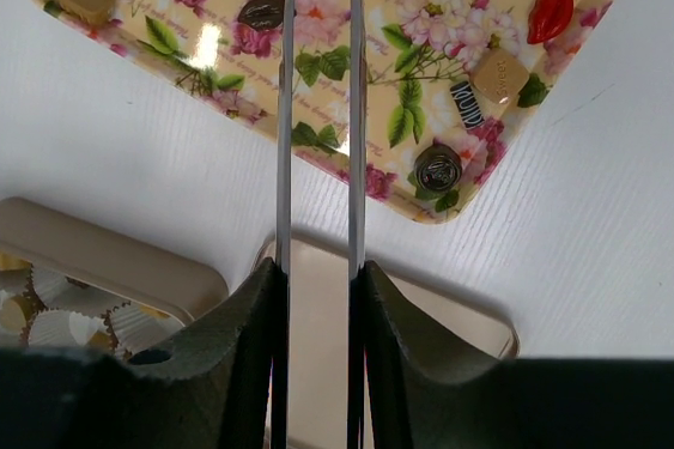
Annotating this image, I draw a line starting at the tan cube at [501, 76] and ending at the gripper. Does it head right or left?
A) left B) right
A)

A gripper heading camera-right to come level with the tan cube at [501, 76] halts here. Which error is this, overshot or stopped short?
A) overshot B) stopped short
B)

